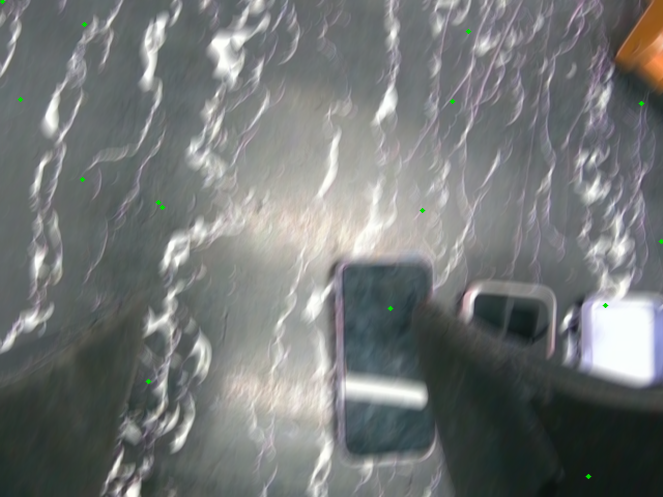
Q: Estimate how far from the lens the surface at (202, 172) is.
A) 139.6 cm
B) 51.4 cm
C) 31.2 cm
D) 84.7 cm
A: C
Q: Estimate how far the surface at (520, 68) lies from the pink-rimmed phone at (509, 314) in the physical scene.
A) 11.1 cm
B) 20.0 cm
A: B
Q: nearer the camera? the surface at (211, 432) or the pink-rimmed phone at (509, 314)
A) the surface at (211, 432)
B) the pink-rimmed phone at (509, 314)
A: A
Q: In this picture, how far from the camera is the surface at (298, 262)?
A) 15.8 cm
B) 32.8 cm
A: B
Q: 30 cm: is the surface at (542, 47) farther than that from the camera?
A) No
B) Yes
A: B
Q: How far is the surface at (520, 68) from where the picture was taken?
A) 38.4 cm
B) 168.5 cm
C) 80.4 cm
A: A
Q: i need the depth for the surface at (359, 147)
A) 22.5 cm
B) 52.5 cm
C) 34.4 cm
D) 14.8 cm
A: C
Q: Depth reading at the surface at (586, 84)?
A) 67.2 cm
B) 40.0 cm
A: B
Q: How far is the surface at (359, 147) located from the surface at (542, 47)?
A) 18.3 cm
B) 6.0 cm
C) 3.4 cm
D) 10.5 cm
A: A
